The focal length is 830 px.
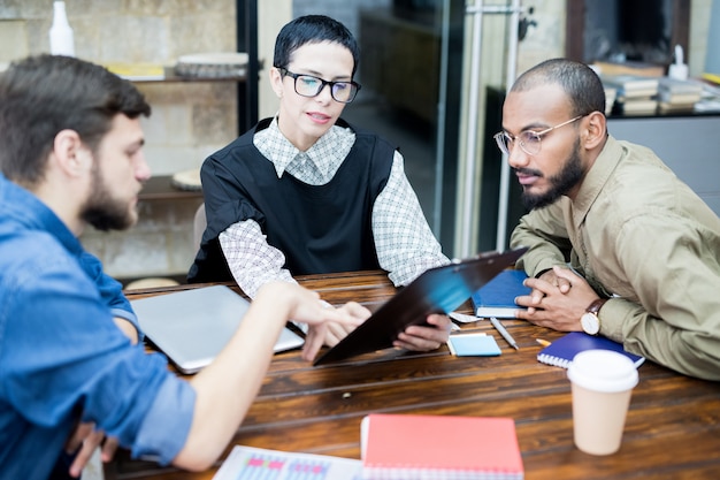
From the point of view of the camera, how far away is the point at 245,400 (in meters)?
1.17

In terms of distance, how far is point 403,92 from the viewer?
3.84 meters

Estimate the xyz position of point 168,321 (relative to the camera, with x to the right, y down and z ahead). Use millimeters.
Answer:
(-375, 160, 1629)

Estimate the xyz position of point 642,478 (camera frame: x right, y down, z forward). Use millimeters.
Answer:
(387, 326, 1138)

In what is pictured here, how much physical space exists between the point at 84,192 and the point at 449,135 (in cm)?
279

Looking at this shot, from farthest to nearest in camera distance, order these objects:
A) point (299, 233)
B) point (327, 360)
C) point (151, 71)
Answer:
point (151, 71) > point (299, 233) > point (327, 360)

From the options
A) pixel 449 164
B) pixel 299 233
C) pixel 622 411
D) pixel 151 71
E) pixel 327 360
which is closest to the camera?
pixel 622 411

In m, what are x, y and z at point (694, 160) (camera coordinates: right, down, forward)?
(1.40, -0.33, 3.47)

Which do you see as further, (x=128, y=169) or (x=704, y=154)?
(x=704, y=154)

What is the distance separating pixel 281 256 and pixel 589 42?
7.86 ft

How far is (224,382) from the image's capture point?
1.15m

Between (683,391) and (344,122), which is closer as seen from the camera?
(683,391)

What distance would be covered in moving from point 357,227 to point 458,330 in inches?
23.0

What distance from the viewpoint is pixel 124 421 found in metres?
1.07

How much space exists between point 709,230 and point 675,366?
0.31 metres

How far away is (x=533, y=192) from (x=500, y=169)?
1.85 m

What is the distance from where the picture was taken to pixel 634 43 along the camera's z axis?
3770mm

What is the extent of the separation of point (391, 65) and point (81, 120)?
2.76m

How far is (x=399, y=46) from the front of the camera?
375 cm

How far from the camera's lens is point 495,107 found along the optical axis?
3.65 metres

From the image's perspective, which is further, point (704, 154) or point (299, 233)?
point (704, 154)

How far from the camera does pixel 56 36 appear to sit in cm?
297

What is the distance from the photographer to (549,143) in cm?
177
